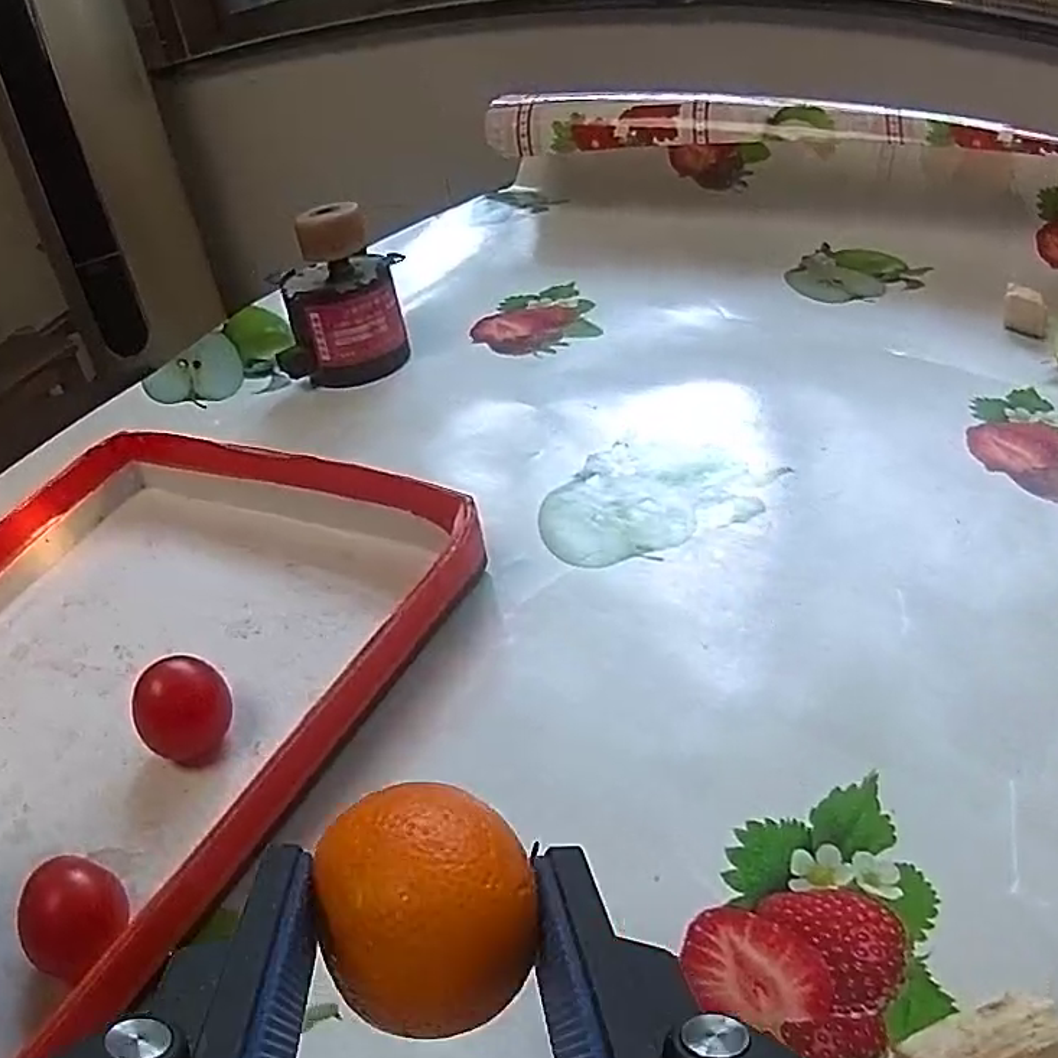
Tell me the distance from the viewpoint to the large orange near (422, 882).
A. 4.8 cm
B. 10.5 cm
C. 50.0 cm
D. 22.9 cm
B.
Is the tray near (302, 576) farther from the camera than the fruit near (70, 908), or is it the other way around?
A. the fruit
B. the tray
B.
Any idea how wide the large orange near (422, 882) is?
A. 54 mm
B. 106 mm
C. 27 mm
C.
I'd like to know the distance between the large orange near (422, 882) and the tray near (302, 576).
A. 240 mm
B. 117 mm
A.
